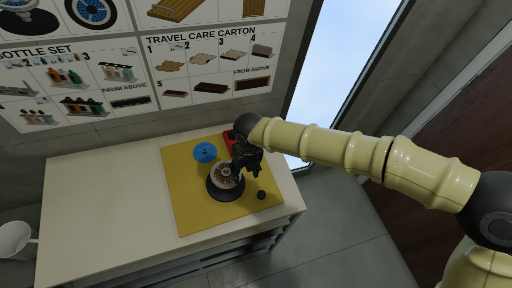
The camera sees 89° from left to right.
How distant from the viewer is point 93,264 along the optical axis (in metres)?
0.791

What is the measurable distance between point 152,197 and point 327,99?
884 millimetres

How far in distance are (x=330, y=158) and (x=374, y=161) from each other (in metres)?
0.081

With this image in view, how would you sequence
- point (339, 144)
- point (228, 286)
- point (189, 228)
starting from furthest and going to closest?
1. point (228, 286)
2. point (189, 228)
3. point (339, 144)

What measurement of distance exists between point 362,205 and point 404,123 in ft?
2.312

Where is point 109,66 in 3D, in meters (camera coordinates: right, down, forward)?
(-0.411, -0.217, 0.739)

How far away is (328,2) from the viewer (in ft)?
2.693

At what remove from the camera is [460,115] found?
3.899 ft

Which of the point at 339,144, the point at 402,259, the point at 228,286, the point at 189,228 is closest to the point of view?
the point at 339,144

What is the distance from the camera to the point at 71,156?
97.2 centimetres

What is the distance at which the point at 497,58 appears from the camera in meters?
1.011

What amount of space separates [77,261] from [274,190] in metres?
0.657

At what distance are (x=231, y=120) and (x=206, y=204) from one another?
0.381 m

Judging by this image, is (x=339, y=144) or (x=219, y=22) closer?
(x=339, y=144)

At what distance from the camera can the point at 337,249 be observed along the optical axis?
1.717 meters

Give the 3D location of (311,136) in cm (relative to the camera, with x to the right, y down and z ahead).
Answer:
(10.9, -1.5, 52.0)

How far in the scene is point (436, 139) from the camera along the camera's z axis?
1326 mm

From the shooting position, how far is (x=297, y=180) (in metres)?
1.960

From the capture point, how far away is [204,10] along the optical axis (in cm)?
69.2

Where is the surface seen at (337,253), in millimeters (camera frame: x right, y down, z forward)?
(527, 707, 1703)

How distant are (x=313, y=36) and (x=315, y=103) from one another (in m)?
0.403

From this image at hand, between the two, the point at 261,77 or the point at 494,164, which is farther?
the point at 494,164

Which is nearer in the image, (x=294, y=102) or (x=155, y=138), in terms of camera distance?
(x=155, y=138)
